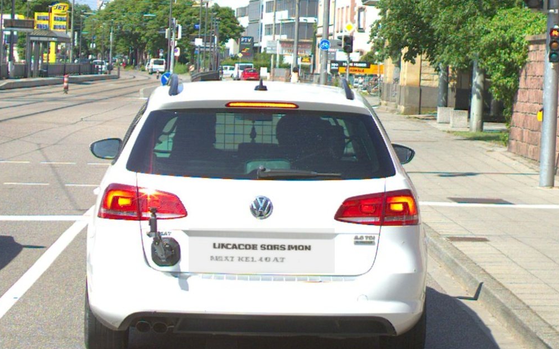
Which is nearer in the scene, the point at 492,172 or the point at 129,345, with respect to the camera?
the point at 129,345

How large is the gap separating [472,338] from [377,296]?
2.24m

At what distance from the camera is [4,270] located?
45.4ft

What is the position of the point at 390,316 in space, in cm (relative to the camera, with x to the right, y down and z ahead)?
(52, 66, 890)

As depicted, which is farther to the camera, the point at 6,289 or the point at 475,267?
the point at 475,267

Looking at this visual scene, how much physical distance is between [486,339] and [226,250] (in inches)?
101

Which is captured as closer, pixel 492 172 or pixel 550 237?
pixel 550 237

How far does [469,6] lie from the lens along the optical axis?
50.6 metres

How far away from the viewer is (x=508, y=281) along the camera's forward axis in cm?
1299

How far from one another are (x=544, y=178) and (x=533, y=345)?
16159 mm

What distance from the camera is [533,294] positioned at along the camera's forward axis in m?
12.2

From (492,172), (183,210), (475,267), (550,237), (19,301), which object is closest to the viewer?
(183,210)

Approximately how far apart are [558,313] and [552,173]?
17.1 meters

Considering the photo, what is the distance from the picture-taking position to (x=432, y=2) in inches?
2431

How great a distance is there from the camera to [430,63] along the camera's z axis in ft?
228

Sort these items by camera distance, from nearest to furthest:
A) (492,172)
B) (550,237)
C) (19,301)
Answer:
(19,301), (550,237), (492,172)

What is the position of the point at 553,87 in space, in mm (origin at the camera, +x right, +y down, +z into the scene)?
(4438, -1392, 30968)

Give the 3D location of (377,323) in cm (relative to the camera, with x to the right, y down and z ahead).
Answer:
(46, 69, 889)

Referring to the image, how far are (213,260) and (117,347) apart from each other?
1.14 meters

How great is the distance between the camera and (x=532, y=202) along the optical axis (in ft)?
71.3

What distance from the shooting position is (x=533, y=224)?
17746 mm

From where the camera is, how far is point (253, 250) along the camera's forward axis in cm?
900

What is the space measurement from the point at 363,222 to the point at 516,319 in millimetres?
2776
